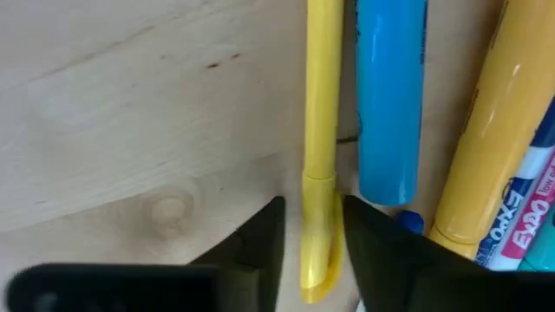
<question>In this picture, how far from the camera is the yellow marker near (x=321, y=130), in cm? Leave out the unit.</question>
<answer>8.7</answer>
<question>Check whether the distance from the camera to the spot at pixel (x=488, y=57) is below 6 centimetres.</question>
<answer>No.</answer>
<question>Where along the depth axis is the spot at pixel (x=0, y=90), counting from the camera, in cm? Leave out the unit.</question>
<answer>8.7</answer>
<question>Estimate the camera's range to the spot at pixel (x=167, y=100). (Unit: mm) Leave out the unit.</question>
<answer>90</answer>
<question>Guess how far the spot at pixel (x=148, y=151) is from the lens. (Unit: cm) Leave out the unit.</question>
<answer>9.8</answer>
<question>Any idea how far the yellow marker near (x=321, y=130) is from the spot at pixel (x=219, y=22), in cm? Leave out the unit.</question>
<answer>4.3</answer>
